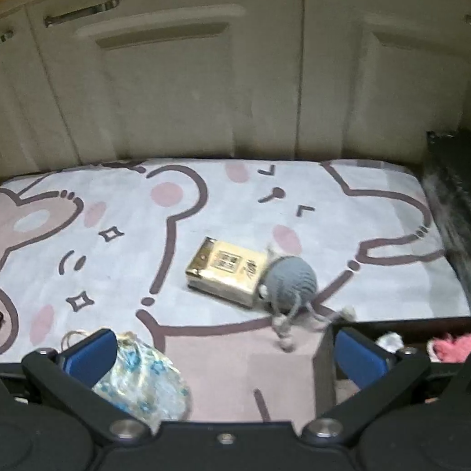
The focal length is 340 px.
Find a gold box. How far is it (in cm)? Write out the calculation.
Pixel: (222, 269)
Endpoints: (192, 259), (259, 280)
Span in pixels = √((259 - 192)² + (280 - 259)²) = 70 px
Actual span ≈ 7.0 cm
Depth = focal length × actual span / span in pixels = 340 × 7.0 / 70 = 34.0 cm
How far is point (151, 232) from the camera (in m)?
0.393
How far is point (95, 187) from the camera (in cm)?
43.6
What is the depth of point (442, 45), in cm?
28.2
